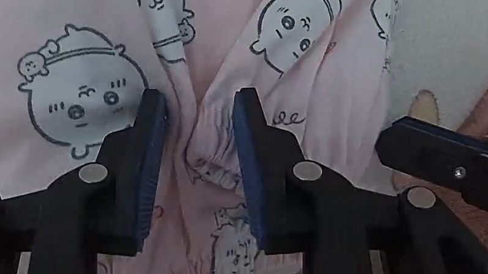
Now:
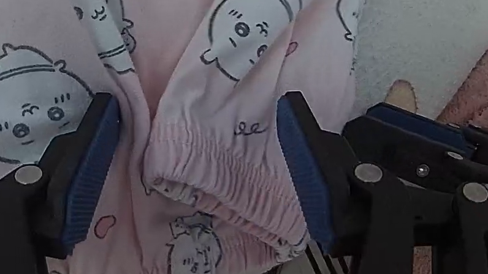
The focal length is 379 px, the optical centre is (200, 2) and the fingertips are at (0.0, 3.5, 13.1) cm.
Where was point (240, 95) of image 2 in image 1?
[283, 86]
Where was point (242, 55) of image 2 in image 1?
[287, 47]
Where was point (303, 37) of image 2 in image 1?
[342, 37]
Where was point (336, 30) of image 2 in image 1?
[371, 31]
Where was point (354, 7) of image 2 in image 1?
[386, 9]
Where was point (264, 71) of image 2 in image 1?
[306, 65]
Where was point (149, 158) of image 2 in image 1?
[194, 141]
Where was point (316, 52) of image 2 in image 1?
[353, 51]
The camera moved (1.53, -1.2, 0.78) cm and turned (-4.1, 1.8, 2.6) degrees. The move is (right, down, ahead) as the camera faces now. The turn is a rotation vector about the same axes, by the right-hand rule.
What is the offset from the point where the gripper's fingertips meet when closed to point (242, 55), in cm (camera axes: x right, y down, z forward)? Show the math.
Match in image 1: (287, 47)
Lens distortion: too large to triangulate
Depth by eye ≈ 13.3 cm
Right of the camera = (x - centre x) * depth / focal length = (242 - 200) * 13.3 / 379 = 1.5 cm
Down from the camera = (y - centre y) * depth / focal length = (55 - 2) * 13.3 / 379 = 1.9 cm
Offset = (right, down, depth) - fingertips = (1.5, 1.9, 13.3) - (0.0, 3.5, 13.1) = (1.5, -1.6, 0.2) cm
Would the fingertips close on that exact spot? maybe
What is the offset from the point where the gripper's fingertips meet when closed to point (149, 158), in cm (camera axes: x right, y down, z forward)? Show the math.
Match in image 1: (194, 141)
Lens distortion: noticeable, but triangulation still works here
Without the rotation = (194, 141) rotated by (4.1, -1.8, -2.6) degrees = (188, 111)
Shift in y = 111 - 158 = -47 px
Pixels from centre = 111 - 2 = 109 px
Depth = (focal length * move down - pixels from centre * move ahead) / shift = (379 * (-1.2) - 109 * 0.78) / (-47) = (-454.8 - 85.02) / (-47) = -539.82 / (-47) = 11.5 cm
Right of the camera ≈ -1.6 cm
Down from the camera ≈ 5.1 cm
Offset = (right, down, depth) - fingertips = (-1.6, 5.1, 11.5) - (0.0, 3.5, 13.1) = (-1.6, 1.6, -1.6) cm
Would the fingertips close on that exact spot? maybe
